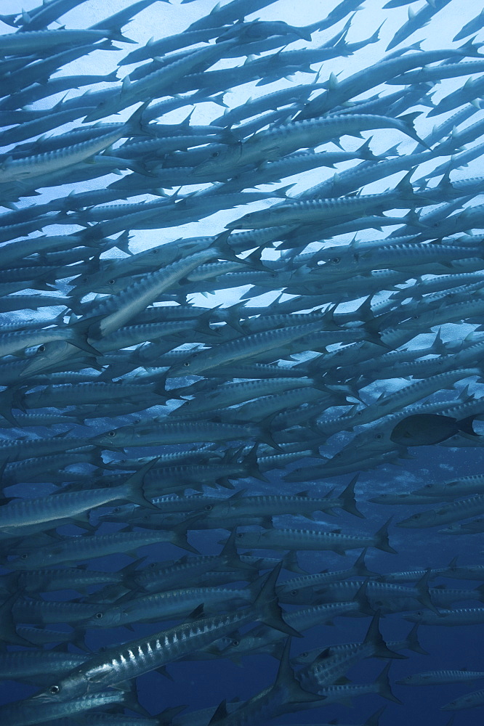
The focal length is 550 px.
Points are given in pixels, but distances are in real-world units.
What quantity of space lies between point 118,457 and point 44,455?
1623 centimetres

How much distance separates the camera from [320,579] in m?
7.79

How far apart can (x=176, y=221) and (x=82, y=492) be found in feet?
9.96

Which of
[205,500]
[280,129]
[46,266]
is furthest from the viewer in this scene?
[205,500]

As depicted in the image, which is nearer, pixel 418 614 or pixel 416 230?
pixel 416 230

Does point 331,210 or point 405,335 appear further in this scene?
point 405,335

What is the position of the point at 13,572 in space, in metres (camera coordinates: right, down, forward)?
(-2.42, 2.22, 5.80)

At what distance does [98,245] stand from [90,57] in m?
4.02

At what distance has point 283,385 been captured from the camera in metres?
5.87

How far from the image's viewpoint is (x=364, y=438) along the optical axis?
6.50 metres

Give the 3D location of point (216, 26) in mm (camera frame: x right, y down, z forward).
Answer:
(-252, -3390, 5516)

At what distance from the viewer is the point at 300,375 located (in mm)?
6098

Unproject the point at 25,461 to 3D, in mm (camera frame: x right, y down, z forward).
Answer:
(-2676, 1215, 6762)

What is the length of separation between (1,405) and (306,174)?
635cm

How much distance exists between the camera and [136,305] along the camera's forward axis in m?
4.44

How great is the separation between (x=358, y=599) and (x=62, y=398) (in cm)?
439

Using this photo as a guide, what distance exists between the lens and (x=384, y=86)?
815cm

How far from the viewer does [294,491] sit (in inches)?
988

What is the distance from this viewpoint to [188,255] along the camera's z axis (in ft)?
17.1

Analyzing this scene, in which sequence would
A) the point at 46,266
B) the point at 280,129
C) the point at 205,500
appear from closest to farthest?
the point at 280,129
the point at 46,266
the point at 205,500

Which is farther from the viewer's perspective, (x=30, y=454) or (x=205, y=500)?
(x=205, y=500)

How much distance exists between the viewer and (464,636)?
71938mm

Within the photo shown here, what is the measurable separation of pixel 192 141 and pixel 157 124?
0.71 meters
